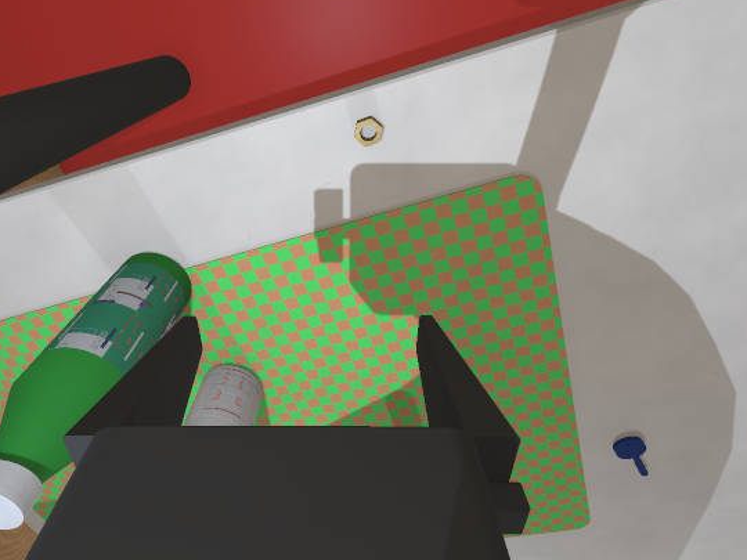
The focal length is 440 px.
1. If the end effector should aim straight at the nut, what in-plane move is needed? Use a full sentence.
Lining up the fingers on the nut means moving them 0.031 m right and 0.014 m up.
2. Tell me the gap between the fingertips and the key. Tell me briefly.
The key sits 0.414 m from the gripper's fingertips.
3. the 3d offset from hand to the bottle in hand frame
Use a full sentence.
From the current fingertip position, the bottle is reached by moving 0.125 m left, 0.083 m down and 0.053 m forward.
4. Moving forward 0.07 m along where it's aimed, does the hand stay short of the nut? Return a boolean.
True
5. how far the spot at column 419, row 393 from gripper fingers
Use a full sentence.
The distance separating the spot at column 419, row 393 from the fingertips is 0.282 m.
6. How far ahead of your fingertips is the spot at column 555, row 220, counting only the way the gripper faces? Use a full sentence.
The axial distance from the jaws to the spot at column 555, row 220 is 0.165 m.
7. the 3d offset from hand to the spot at column 531, row 434 in hand frame
Use a full sentence.
The fingertips will meet the spot at column 531, row 434 after a gripper-frame move of 0.186 m right, 0.257 m down and 0.161 m forward.
8. To get my fingers lined up with the spot at column 555, row 220, which way and how far do I move sideways? Use a full sentence.
I need to move sideways to line up with the spot at column 555, row 220, and the move is 0.159 m right.
